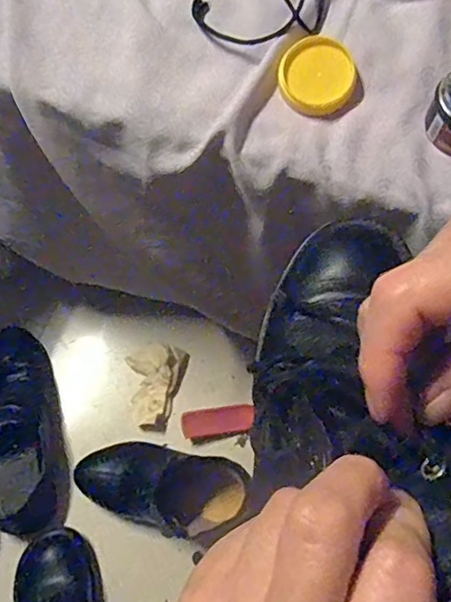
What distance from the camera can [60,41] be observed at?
16.68 inches

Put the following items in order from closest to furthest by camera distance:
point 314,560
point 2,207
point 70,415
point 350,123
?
point 314,560 < point 350,123 < point 2,207 < point 70,415

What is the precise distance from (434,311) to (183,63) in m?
0.321

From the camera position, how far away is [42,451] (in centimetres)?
78.4

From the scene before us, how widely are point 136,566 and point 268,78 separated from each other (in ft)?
2.023

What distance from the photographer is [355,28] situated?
0.412 metres

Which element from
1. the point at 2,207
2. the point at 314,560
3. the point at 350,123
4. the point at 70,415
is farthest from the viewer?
the point at 70,415

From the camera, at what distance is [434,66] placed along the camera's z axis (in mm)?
397

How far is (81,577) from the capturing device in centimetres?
72.0

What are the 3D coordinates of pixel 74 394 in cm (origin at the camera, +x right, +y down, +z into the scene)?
(-21.5, 13.2, 81.2)

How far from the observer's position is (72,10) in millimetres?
423

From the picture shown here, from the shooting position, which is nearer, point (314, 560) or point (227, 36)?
point (314, 560)

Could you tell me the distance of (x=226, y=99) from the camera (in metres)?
0.407

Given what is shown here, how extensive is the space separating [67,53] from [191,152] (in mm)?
125

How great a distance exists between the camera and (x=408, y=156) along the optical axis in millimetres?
388

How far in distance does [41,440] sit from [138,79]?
0.550 metres

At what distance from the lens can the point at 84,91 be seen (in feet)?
1.393

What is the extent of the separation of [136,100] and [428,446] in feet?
1.089

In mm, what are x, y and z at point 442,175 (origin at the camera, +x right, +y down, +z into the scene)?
(153, -88, 382)

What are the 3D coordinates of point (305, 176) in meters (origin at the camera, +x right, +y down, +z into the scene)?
(0.059, -0.091, 0.400)

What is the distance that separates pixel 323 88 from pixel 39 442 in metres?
0.618

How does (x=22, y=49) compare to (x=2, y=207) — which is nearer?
(x=22, y=49)

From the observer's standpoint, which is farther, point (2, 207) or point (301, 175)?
point (2, 207)
